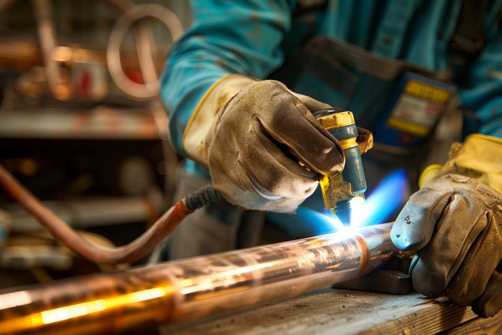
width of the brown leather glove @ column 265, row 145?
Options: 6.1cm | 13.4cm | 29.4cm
13.4cm
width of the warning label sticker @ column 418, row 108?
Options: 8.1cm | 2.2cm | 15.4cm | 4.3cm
8.1cm
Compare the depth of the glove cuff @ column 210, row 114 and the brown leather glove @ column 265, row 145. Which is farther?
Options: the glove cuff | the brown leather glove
the glove cuff
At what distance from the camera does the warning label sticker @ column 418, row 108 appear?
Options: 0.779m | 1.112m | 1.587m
1.112m
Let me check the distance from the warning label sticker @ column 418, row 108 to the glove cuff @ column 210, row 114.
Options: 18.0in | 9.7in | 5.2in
18.0in
